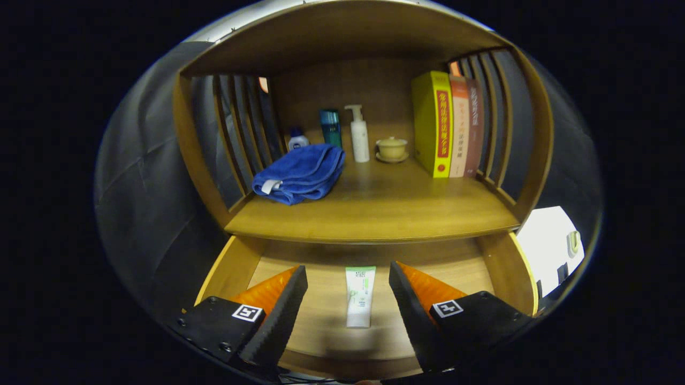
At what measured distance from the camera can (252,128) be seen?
37.6 cm

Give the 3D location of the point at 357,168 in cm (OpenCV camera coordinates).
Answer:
(2.7, -9.9, 47.2)

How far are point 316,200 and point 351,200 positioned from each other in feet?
0.224

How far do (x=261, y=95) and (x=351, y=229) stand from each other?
1.695 ft

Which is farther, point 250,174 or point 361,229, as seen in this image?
point 250,174

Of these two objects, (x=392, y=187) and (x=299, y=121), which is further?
(x=299, y=121)

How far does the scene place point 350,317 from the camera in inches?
8.39

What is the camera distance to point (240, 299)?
7.7cm

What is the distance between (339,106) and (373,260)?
19.66 inches

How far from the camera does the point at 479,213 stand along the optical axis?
22.5 cm

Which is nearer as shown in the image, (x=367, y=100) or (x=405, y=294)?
(x=405, y=294)

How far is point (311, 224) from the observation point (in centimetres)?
26.6

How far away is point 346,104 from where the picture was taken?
1.527 feet

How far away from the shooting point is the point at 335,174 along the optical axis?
0.386m

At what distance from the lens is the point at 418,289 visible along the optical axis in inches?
3.69

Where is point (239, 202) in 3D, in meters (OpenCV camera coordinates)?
(-0.242, 0.008, 0.338)

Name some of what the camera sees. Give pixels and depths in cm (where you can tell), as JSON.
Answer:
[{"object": "white tube", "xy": [359, 297], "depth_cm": 24.9}, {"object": "drawer", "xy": [497, 267]}]

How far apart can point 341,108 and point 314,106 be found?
90mm
